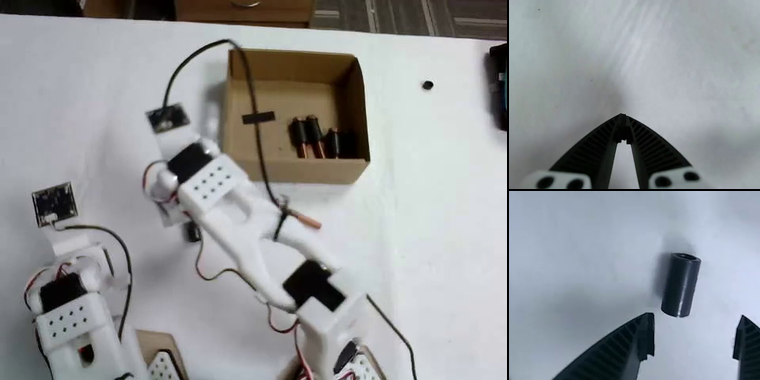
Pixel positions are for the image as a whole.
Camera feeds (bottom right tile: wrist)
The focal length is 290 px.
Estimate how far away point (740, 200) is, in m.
0.16
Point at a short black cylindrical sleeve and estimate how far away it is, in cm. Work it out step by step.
Position in the image: (680, 285)
Opposite edges: (673, 317), (686, 254)
Size in the image = sqrt((686 - 673)^2 + (317 - 254)^2) = 64 px
True size ≈ 3.6 cm
Distance = focal length * true size / size in the image = 290 * 3.6 / 64 = 16.3 cm
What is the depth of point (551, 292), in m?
0.18
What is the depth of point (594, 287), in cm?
17.9
